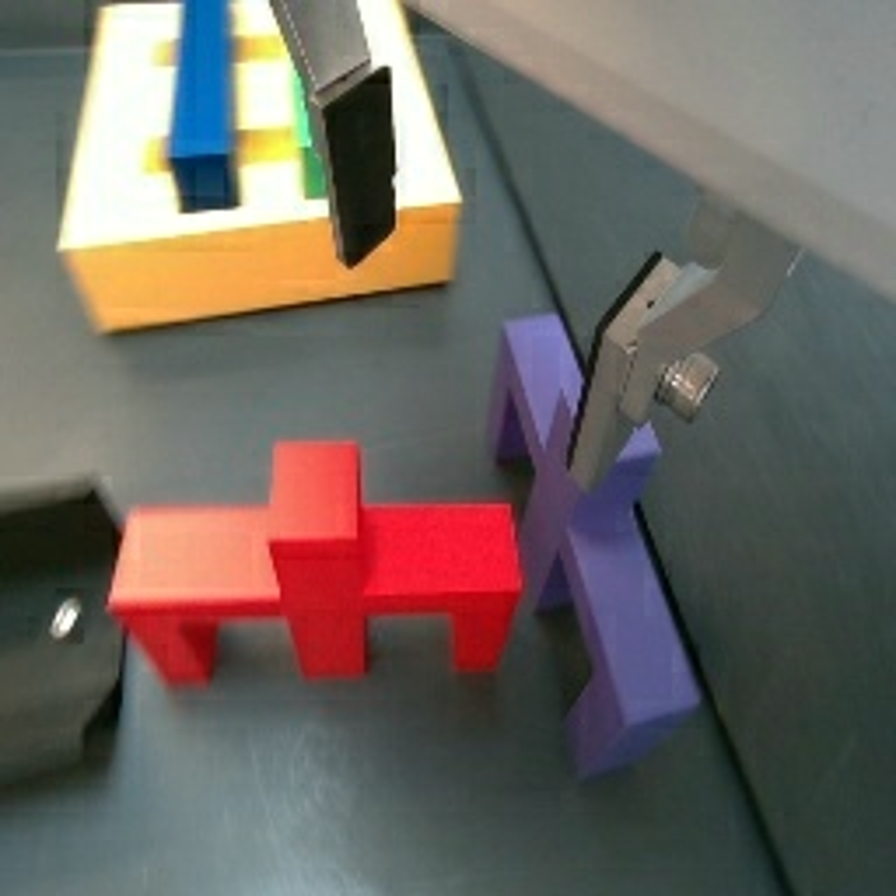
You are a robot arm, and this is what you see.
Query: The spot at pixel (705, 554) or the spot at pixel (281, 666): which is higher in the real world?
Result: The spot at pixel (705, 554)
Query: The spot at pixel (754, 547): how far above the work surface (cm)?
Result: 4.1 cm
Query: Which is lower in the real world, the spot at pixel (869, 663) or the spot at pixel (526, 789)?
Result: The spot at pixel (526, 789)
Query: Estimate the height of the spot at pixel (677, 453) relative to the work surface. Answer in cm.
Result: 3.0 cm
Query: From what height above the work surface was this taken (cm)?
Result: 26.2 cm
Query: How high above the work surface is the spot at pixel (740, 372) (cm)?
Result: 6.3 cm
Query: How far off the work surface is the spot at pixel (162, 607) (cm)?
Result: 6.4 cm
